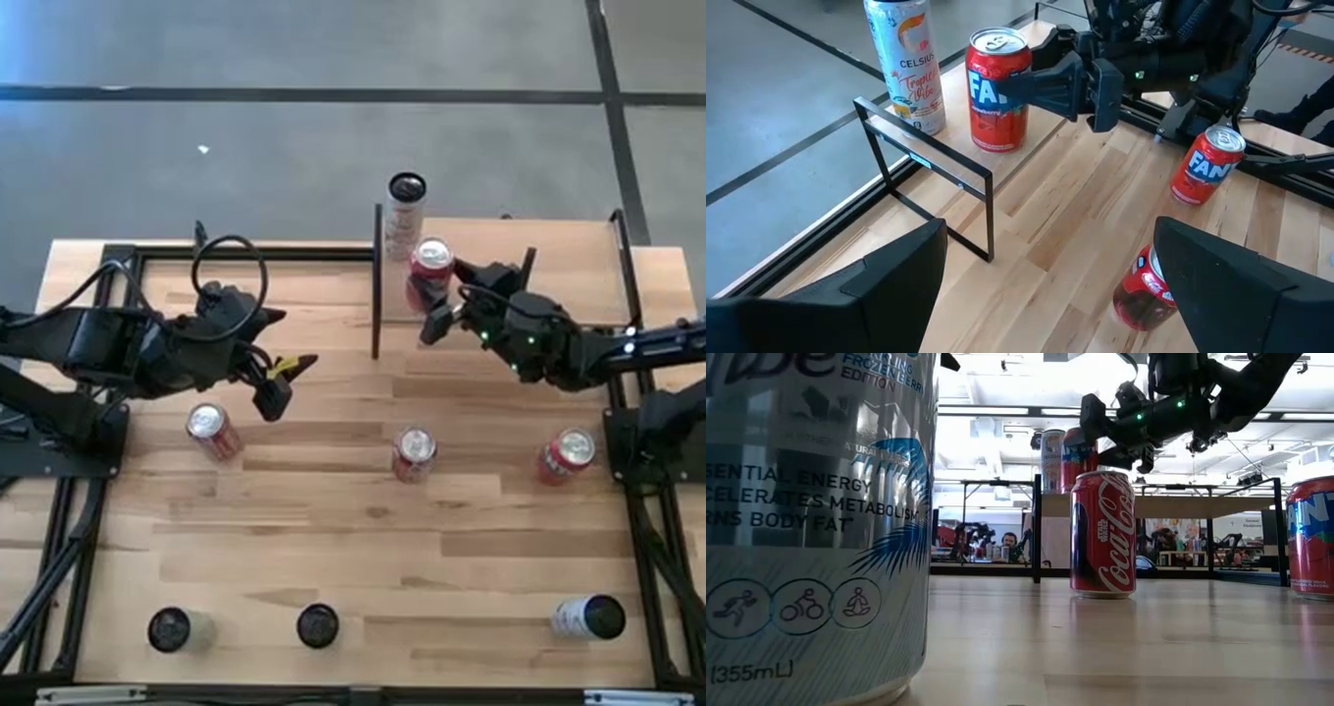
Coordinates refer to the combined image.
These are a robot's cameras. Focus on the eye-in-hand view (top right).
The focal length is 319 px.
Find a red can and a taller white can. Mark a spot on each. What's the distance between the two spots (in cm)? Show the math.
Red can: pixel (991, 117), depth: about 31.7 cm
Taller white can: pixel (907, 64), depth: about 30.5 cm
Difference across the image: about 9.4 cm
Depth difference = 31.7 - 30.5 = 1.2 cm
Total distance = sqrt(difference across the image^2 + depth difference^2) = sqrt(9.4^2 + 1.2^2) = 9.5 cm
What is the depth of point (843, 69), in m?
2.300
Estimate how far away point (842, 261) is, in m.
0.428
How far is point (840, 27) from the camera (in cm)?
269.1
